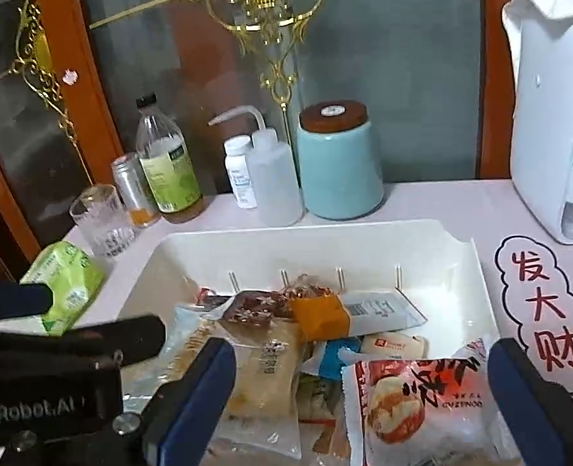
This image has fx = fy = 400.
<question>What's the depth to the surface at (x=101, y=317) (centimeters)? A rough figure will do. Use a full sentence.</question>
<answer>The z-distance from the camera to the surface at (x=101, y=317) is 46cm.</answer>
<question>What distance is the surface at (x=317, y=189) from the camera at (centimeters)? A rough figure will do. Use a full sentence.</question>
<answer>Relative to the camera, the surface at (x=317, y=189) sits at a depth of 50cm.</answer>
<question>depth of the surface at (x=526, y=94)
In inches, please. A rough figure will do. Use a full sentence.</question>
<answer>The range from the camera to the surface at (x=526, y=94) is 15in.</answer>
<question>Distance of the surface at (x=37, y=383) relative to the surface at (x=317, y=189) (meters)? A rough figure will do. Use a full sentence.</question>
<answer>The direct distance between the surface at (x=317, y=189) and the surface at (x=37, y=383) works out to 0.44m.</answer>
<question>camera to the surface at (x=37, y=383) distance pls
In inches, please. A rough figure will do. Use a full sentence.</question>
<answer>The camera sees the surface at (x=37, y=383) at a depth of 4in.</answer>
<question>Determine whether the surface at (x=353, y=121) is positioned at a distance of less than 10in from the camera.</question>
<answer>No.</answer>
